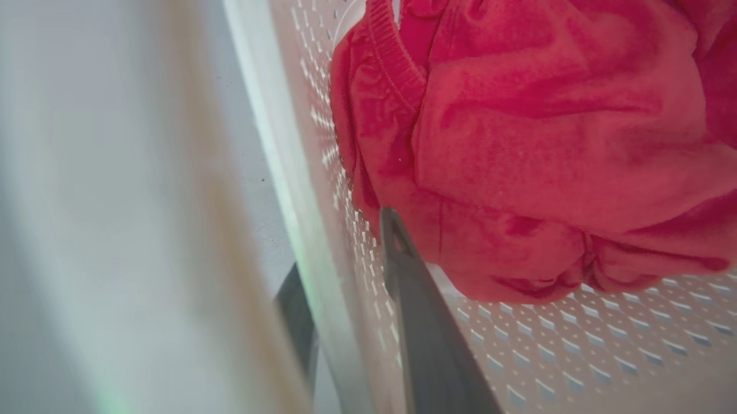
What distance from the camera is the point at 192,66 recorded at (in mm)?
216

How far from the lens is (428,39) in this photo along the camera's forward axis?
0.579ft

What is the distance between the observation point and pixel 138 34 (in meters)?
0.217

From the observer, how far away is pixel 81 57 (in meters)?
0.216

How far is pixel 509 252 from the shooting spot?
0.526 ft

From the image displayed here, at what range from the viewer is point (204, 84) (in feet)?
0.705

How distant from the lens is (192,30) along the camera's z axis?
217 mm

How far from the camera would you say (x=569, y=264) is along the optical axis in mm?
164

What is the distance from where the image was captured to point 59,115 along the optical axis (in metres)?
0.220

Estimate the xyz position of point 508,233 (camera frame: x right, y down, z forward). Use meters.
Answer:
(0.081, 0.021, 0.162)

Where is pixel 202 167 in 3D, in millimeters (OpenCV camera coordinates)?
(-129, -23, 219)
